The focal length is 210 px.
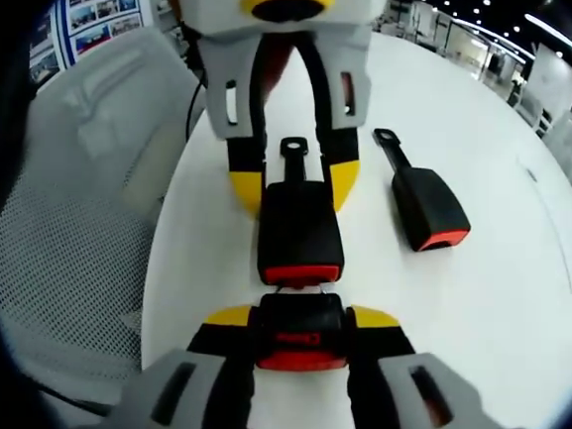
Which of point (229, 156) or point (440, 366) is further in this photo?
point (229, 156)

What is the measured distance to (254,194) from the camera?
0.142 metres

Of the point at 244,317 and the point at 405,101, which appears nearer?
the point at 244,317

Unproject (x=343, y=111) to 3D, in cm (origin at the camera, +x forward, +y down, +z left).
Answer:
(10.9, -6.0, -3.3)

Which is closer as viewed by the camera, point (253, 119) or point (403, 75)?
point (253, 119)

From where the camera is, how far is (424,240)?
0.124 m

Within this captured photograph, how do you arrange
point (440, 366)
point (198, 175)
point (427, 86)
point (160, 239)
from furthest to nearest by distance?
point (427, 86) → point (198, 175) → point (160, 239) → point (440, 366)

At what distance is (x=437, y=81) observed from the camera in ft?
1.280

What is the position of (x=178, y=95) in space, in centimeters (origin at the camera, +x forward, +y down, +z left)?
(25.7, -18.4, 16.7)

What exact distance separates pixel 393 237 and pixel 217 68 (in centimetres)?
16.6

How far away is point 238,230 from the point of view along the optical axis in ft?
0.530

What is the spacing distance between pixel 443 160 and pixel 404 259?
0.512 ft

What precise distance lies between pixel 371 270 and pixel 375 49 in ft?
2.787

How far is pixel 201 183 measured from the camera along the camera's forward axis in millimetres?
193

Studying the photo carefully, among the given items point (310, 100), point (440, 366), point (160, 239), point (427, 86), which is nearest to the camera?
point (440, 366)

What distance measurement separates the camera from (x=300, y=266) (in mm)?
113

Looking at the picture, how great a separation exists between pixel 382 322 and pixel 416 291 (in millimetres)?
68

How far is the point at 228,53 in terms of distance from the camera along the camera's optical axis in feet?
0.266

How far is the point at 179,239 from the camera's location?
160mm

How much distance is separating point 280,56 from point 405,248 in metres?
0.165

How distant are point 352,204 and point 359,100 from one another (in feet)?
0.289

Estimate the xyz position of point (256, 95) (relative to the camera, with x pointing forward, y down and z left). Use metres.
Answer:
(0.102, -0.065, 0.017)

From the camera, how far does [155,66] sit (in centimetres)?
20.2
